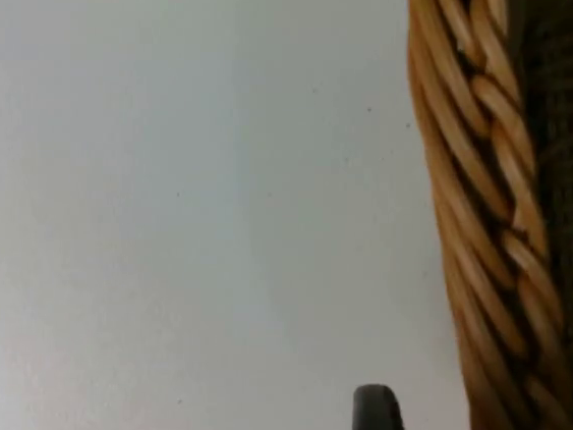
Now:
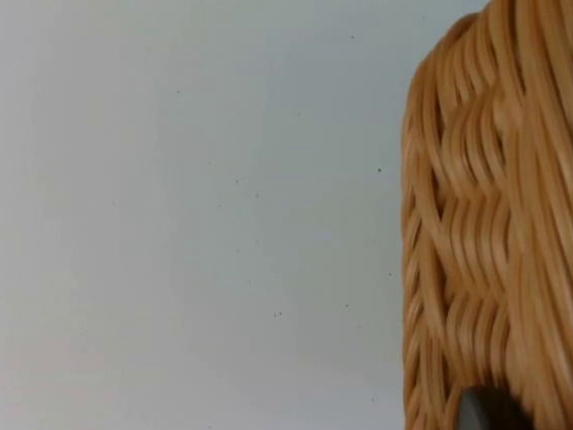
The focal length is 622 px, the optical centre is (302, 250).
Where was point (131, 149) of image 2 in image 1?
[186, 101]
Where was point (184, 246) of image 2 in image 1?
[301, 237]
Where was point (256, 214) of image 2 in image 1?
[411, 158]
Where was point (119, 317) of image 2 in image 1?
[225, 368]
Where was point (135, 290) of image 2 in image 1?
[241, 323]
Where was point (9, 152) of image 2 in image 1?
[12, 151]
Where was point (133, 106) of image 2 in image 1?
[173, 30]
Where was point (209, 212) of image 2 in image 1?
[329, 173]
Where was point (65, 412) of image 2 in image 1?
out of view
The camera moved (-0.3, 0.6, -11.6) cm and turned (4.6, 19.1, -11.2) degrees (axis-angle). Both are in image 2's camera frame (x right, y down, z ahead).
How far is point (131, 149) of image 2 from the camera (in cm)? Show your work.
In image 1: (186, 101)
Lens distortion: small
With the camera's turn undone = (186, 101) rotated by (-4.6, -19.1, 11.2) degrees = (-15, 95)
Disparity in x = -15 − 131 = -146 px
Pixels from centre = -15 − 302 = -317 px
Depth = (focal length × move right − pixels from centre × move ahead) / disparity = (622 × (-0.3) − (-317) × (-11.6)) / (-146) = (-186.6 − 3677.2) / (-146) = -3863.8 / (-146) = 26.5 cm
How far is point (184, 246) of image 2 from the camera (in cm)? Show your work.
In image 1: (301, 237)
Lens distortion: small
With the camera's turn undone = (301, 237) rotated by (-4.6, -19.1, 11.2) degrees = (84, 267)
Disparity in x = 84 − 184 = -100 px
Pixels from centre = 84 − 302 = -218 px
Depth = (focal length × move right − pixels from centre × move ahead) / disparity = (622 × (-0.3) − (-218) × (-11.6)) / (-100) = (-186.6 − 2528.8) / (-100) = -2715.4 / (-100) = 27.2 cm
